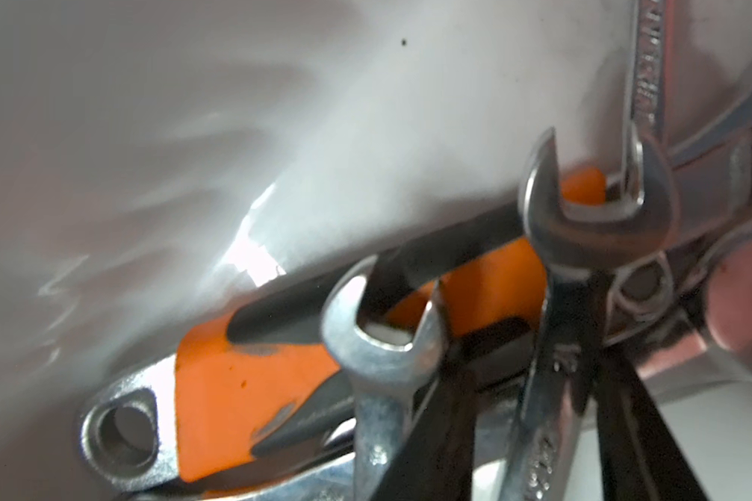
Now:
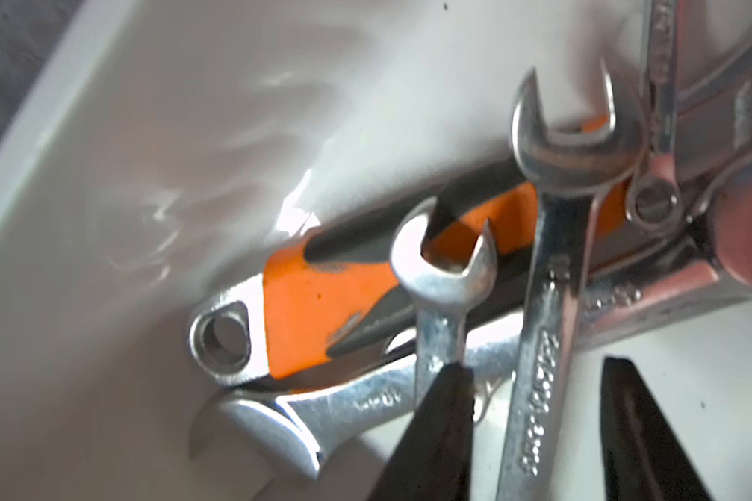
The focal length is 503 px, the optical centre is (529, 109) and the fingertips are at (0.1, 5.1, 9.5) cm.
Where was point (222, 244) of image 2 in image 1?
[128, 318]
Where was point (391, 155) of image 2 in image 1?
[337, 210]
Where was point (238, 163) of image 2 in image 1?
[148, 224]
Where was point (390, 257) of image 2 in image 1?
[323, 330]
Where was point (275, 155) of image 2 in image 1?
[195, 213]
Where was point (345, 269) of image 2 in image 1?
[276, 352]
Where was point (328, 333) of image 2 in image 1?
[254, 428]
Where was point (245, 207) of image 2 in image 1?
[157, 274]
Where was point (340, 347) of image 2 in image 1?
[268, 444]
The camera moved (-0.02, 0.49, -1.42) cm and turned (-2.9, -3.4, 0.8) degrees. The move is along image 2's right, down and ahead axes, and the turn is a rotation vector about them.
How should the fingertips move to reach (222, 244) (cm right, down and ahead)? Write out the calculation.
Same point in image 1: (128, 318)
Lens distortion: small
With the camera's turn undone = (128, 318) rotated by (2.9, 3.4, -0.8) degrees = (184, 286)
Disparity in y = 286 - 244 = 42 px
Pixels from centre = 286 - 109 = 177 px
Depth = (focal length * move down - pixels from centre * move ahead) / disparity = (503 * 0.49 - 177 * (-1.42)) / 42 = (246.47 - (-251.34)) / 42 = 497.81 / 42 = 11.9 cm
Right of the camera: about -7.3 cm
Down from the camera: about 3.0 cm
Offset = (right, down, depth) - fingertips = (-7.3, 3.0, 11.9) - (0.1, 5.1, 9.5) = (-7.4, -2.1, 2.4) cm
Between the fingers? no
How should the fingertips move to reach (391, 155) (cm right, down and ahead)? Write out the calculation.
Same point in image 1: (337, 210)
Lens distortion: small, but non-square pixels can throw off triangulation
Estimated depth: about 12.9 cm
Right of the camera = (x - centre x) * depth / focal length = (391 - 529) * 12.9 / 503 = -3.5 cm
Down from the camera = (y - centre y) * depth / focal length = (155 - 109) * 12.9 / 503 = 1.2 cm
Offset = (right, down, depth) - fingertips = (-3.5, 1.2, 12.9) - (0.1, 5.1, 9.5) = (-3.6, -3.9, 3.4) cm
Between the fingers? no
